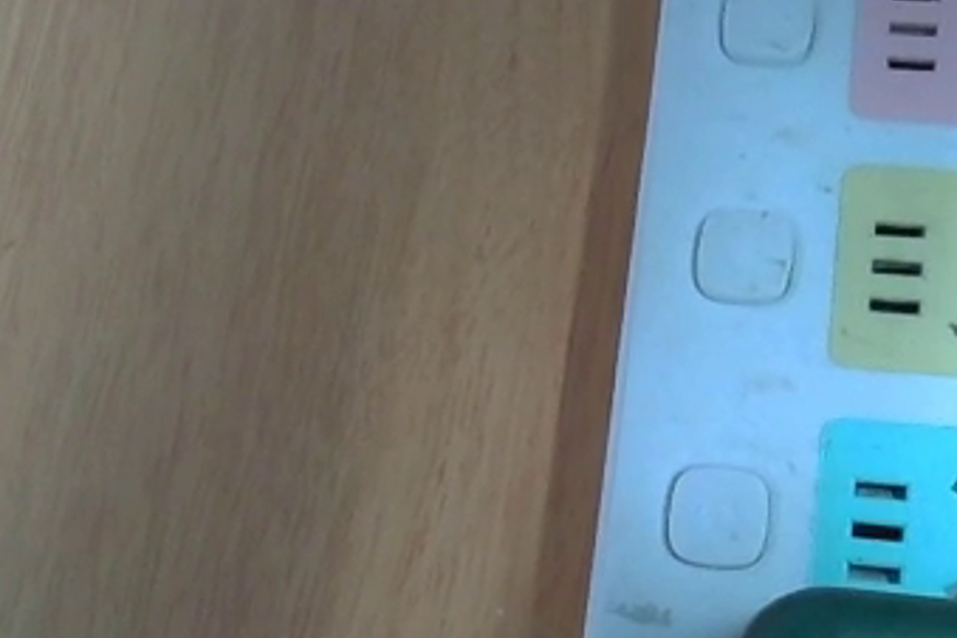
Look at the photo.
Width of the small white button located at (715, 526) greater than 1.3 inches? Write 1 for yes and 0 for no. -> 0
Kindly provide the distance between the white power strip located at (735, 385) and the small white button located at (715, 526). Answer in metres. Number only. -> 0.02
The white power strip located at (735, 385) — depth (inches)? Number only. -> 7
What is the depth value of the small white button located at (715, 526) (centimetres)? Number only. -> 17
